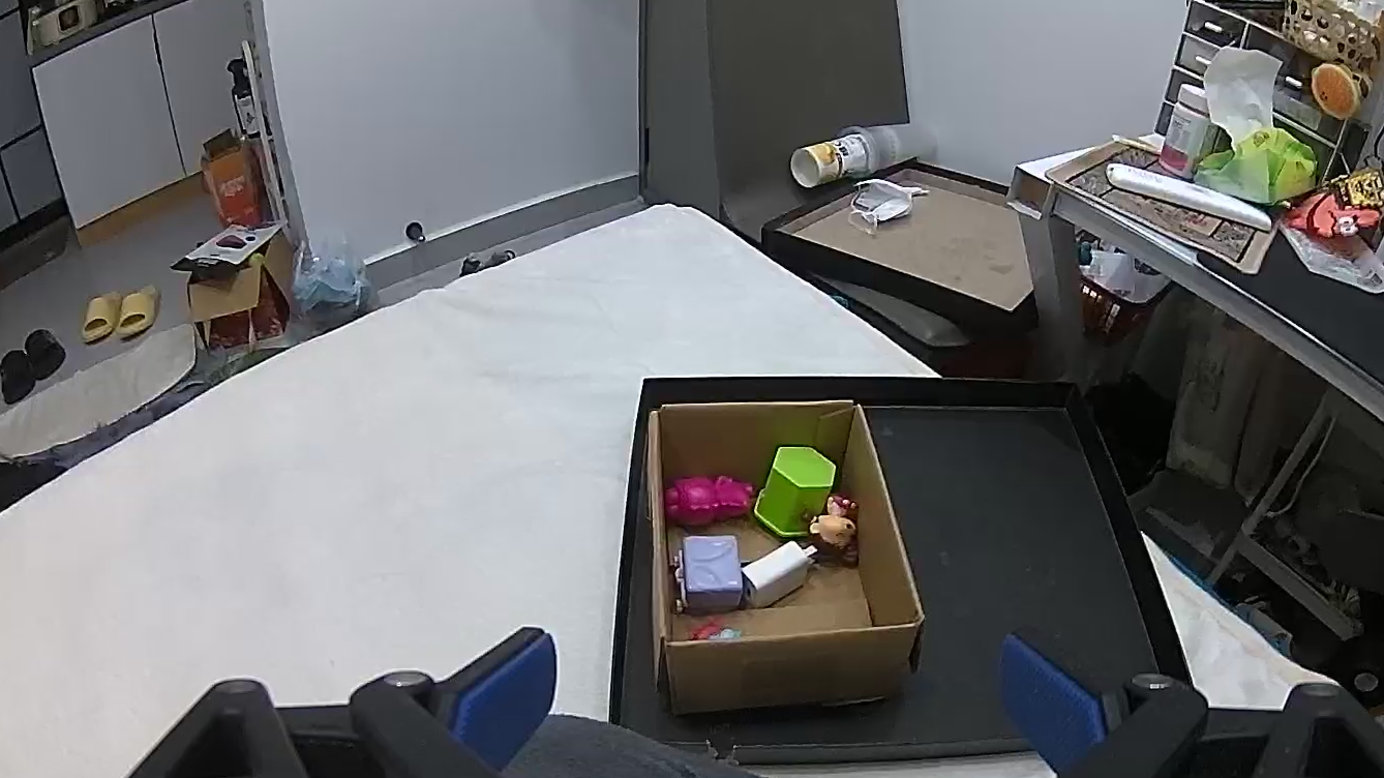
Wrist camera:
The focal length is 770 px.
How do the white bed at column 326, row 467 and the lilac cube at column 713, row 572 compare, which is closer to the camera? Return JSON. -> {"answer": "lilac cube"}
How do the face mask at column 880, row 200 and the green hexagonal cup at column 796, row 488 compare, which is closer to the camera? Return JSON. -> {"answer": "green hexagonal cup"}
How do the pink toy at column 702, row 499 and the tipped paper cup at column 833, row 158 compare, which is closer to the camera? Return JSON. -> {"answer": "pink toy"}
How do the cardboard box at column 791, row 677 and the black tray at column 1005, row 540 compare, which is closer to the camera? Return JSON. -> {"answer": "cardboard box"}
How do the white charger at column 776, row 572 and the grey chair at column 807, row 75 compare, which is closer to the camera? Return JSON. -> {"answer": "white charger"}
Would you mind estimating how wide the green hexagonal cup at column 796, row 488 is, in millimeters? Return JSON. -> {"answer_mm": 49}
